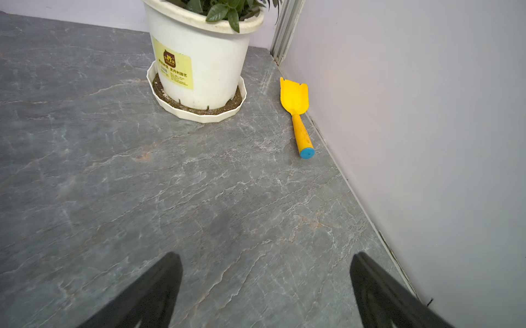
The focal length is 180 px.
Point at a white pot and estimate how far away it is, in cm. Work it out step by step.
Location: (200, 50)
Opposite edges: (192, 107), (202, 15)
Apparent size = √((202 − 192)² + (107 − 15)²) = 93 px
Real size ≈ 13.1 cm
Distance = focal length × real size / apparent size = 180 × 13.1 / 93 = 25.4 cm
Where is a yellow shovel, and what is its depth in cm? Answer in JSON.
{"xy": [294, 92], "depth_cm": 40.6}
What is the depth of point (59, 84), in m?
0.262
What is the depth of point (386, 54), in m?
0.315
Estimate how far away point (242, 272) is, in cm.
20.9
